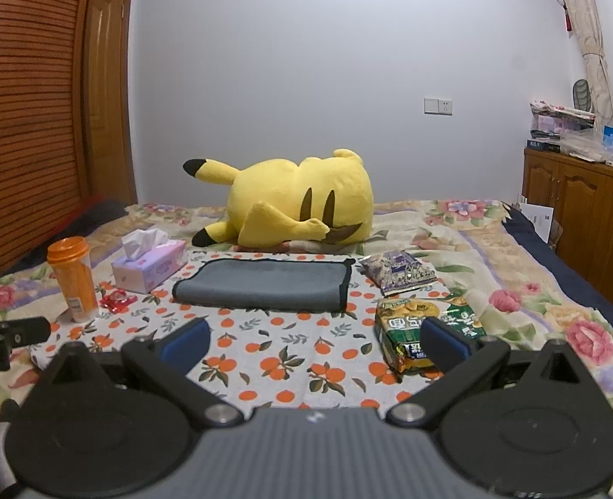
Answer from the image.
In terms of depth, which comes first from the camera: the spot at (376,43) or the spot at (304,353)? Of the two, the spot at (376,43) and the spot at (304,353), the one nearest the camera is the spot at (304,353).
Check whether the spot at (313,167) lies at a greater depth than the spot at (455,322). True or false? True.
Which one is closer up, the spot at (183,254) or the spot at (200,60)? In this photo, of the spot at (183,254) and the spot at (200,60), the one closer to the camera is the spot at (183,254).
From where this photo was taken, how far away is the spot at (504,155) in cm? In camera coordinates, the spot at (504,155) has a depth of 162 centimetres.
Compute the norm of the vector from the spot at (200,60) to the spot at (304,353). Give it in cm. Straight-line distance, the spot at (200,60) to the spot at (304,353): 195 centimetres.
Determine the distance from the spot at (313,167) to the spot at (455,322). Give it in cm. Measured in 3D, the distance from the spot at (313,167) to the spot at (455,322) is 56 centimetres.
